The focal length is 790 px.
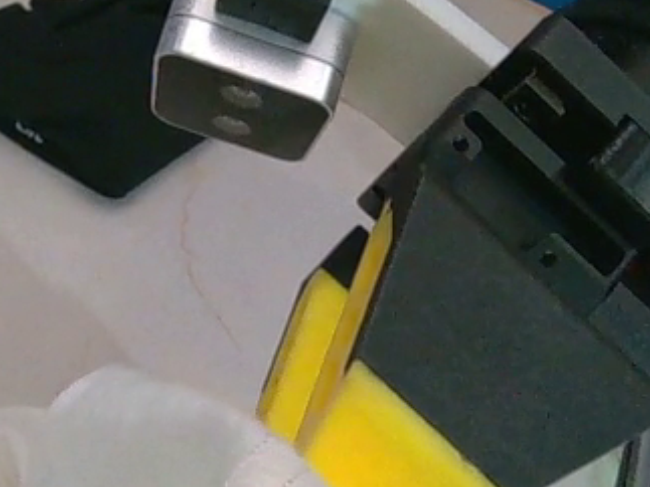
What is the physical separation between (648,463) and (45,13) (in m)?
0.487

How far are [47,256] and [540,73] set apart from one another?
0.345m

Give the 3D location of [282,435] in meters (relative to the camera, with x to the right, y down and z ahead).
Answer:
(-0.010, 0.046, 0.186)

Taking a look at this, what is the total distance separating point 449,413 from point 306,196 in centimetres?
44.2

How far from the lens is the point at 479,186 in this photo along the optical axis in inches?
5.67

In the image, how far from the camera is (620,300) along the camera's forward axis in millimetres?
142

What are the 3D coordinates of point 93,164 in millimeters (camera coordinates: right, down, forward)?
(-141, -48, 478)

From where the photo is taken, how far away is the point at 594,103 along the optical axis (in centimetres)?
14.6

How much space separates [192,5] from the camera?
0.170 metres

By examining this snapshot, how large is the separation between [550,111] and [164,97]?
0.286 ft

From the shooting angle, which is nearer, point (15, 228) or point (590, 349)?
point (590, 349)

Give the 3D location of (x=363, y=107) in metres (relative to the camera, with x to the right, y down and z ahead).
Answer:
(0.009, -0.033, 0.197)

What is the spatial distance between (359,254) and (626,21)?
3.08 inches

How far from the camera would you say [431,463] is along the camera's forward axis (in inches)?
4.97

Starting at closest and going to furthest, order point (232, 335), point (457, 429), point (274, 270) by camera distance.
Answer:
point (457, 429)
point (232, 335)
point (274, 270)

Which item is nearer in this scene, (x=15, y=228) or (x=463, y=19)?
(x=463, y=19)

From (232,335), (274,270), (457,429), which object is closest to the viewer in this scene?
(457,429)

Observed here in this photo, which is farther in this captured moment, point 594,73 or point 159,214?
point 159,214

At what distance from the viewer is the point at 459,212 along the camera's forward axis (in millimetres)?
135

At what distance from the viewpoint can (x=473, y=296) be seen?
13.3 centimetres

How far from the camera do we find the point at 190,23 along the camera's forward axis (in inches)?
6.72

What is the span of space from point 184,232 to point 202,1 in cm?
32.6

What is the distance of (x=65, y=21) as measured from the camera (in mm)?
544
